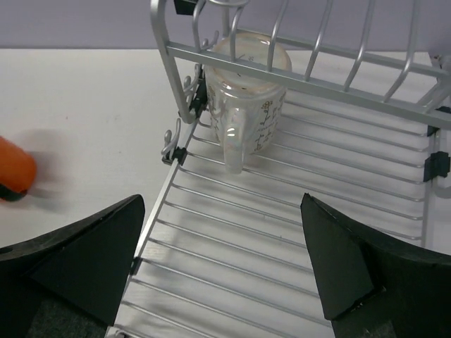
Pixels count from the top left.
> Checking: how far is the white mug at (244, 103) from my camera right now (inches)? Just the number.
10.5
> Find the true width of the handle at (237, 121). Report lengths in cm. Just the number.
2.0
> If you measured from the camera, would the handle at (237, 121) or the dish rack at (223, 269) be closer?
handle
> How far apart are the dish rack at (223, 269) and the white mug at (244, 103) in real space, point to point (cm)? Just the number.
21.2
